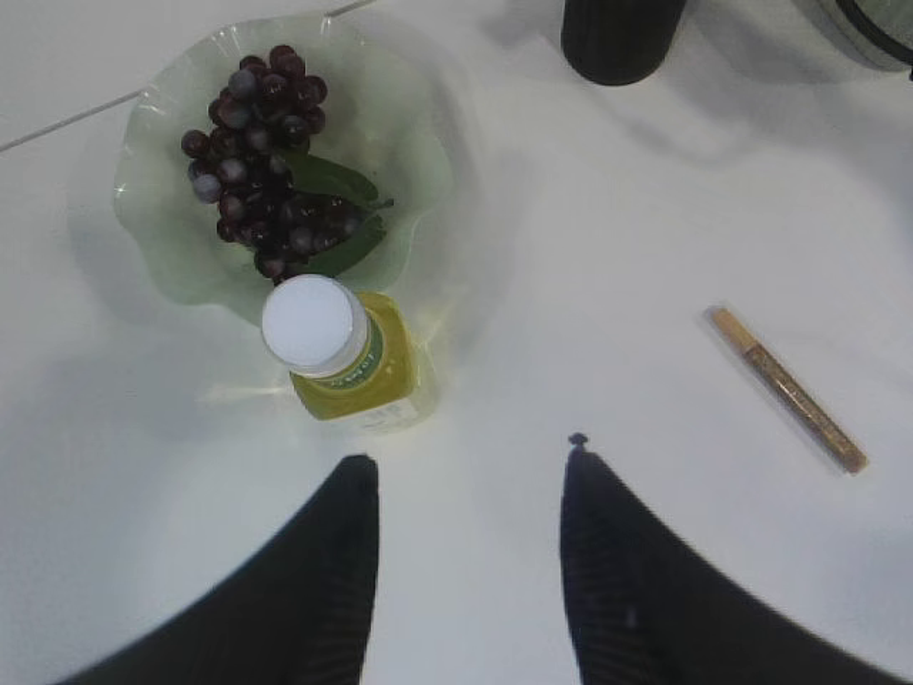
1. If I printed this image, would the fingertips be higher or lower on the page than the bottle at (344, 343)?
lower
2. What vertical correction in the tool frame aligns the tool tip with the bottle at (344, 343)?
3.7 cm down
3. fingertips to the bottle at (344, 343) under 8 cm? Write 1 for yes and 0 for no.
0
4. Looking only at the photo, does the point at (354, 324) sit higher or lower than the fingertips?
higher
